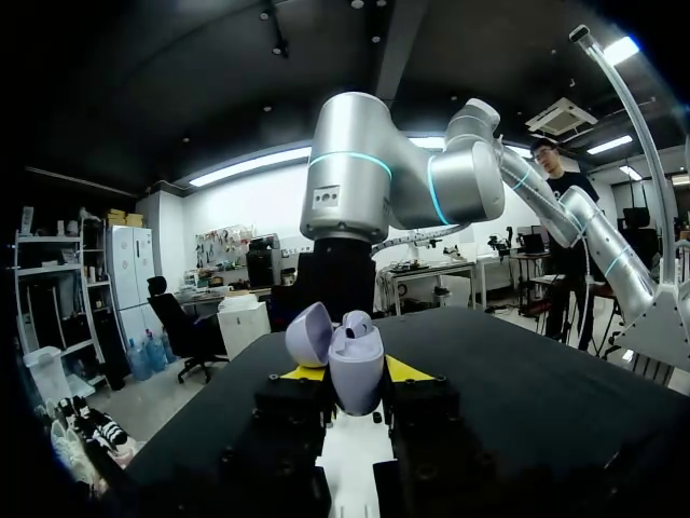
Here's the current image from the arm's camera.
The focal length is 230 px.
From the viewpoint of this photo, the spot at pixel x=279, y=189 is 3.06 m away.
The z-distance from the camera to the spot at pixel x=456, y=153 is 0.23 m.
The depth of the spot at pixel x=403, y=296 is 3.01 m.
The spot at pixel x=510, y=358 lies at roughly 0.32 m from the camera.
The range from the camera to the spot at pixel x=170, y=266 is 2.60 m.
Between the spot at pixel x=169, y=208 and the spot at pixel x=413, y=360, the one closer to the camera is the spot at pixel x=413, y=360.
